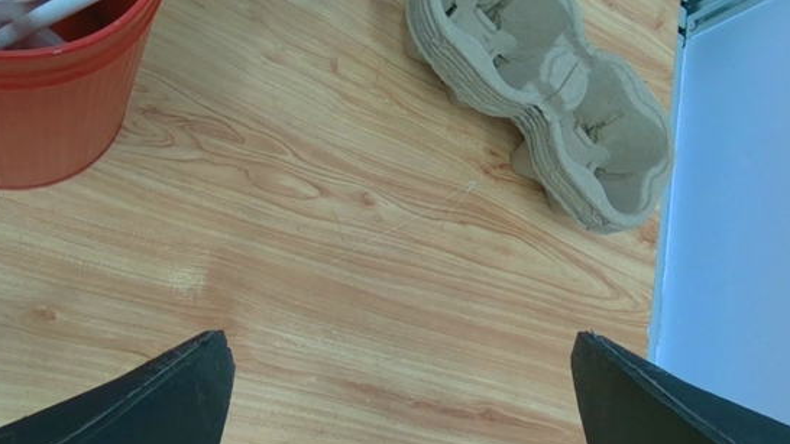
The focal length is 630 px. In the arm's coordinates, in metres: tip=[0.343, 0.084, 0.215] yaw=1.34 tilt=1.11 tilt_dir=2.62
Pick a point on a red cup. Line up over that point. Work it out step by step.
Red cup: at (5, 117)
Going straight down, the gripper lands at: (210, 358)
Offset right in the image ~ -0.092 m
Offset up in the image ~ 0.074 m
Image right, in the arm's axes = (cos(yaw), sin(yaw)) = (cos(1.34), sin(1.34)) = (0.229, 0.973)
Image up, in the arm's axes = (-sin(yaw), cos(yaw)) = (-0.973, 0.229)
Move = offset right * image right + offset up * image up = -0.092 * (0.229, 0.973) + 0.074 * (-0.973, 0.229) = (-0.093, -0.073) m
Goal = tip + move = (0.343, 0.084) + (-0.093, -0.073) = (0.250, 0.011) m
Distance to move = sqrt((-0.093)**2 + (-0.073)**2) = 0.118 m
Lined up already (within 0.02 m)? 0.118 >= 0.02, so no
